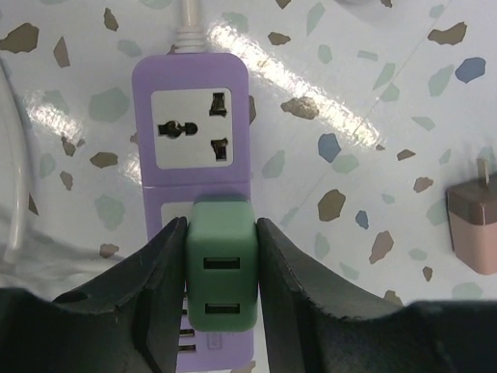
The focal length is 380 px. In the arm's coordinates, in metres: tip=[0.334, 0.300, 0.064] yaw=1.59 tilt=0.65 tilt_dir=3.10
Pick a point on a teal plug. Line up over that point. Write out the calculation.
Teal plug: pixel (222, 253)
Spot straight below the gripper: (220, 227)
Error right in the image ~ 0.000 m
Error up in the image ~ -0.003 m
Image right, in the arm's axes = (cos(yaw), sin(yaw)) = (cos(1.59), sin(1.59)) = (-0.019, 1.000)
Image up, in the arm's axes = (-sin(yaw), cos(yaw)) = (-1.000, -0.019)
Move = error right * image right + error up * image up = 0.000 * (-0.019, 1.000) + (-0.003) * (-1.000, -0.019) = (0.003, 0.000) m
Target = tip + move = (0.334, 0.300) + (0.003, 0.000) = (0.337, 0.300) m
Length of the move = sqrt(0.003**2 + 0.000**2) = 0.003 m
Lined up before the move (within 0.02 m)? 0.003 < 0.02, so yes
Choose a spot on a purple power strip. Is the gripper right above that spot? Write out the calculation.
Purple power strip: pixel (176, 188)
Spot straight below the gripper: (220, 227)
Error right in the image ~ -0.019 m
Error up in the image ~ 0.010 m
Image right, in the arm's axes = (cos(yaw), sin(yaw)) = (cos(1.59), sin(1.59)) = (-0.019, 1.000)
Image up, in the arm's axes = (-sin(yaw), cos(yaw)) = (-1.000, -0.019)
Move = error right * image right + error up * image up = -0.019 * (-0.019, 1.000) + 0.010 * (-1.000, -0.019) = (-0.010, -0.019) m
Target = tip + move = (0.334, 0.300) + (-0.010, -0.019) = (0.324, 0.281) m
Length of the move = sqrt((-0.010)**2 + (-0.019)**2) = 0.021 m
Lined up (within 0.02 m)? 0.021 >= 0.02, so no
